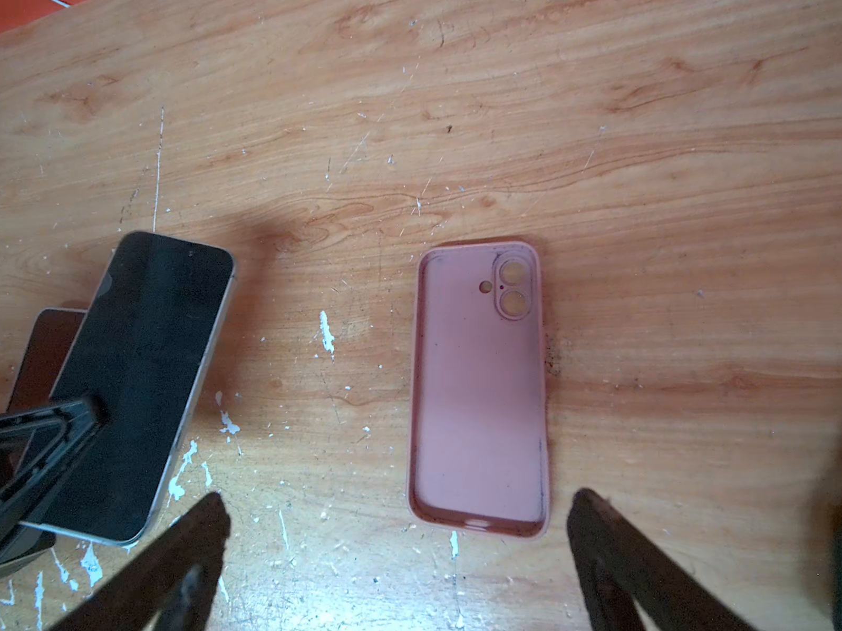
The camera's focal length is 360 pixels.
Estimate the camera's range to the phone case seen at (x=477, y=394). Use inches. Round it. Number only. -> 8
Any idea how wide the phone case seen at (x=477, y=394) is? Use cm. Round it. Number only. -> 8
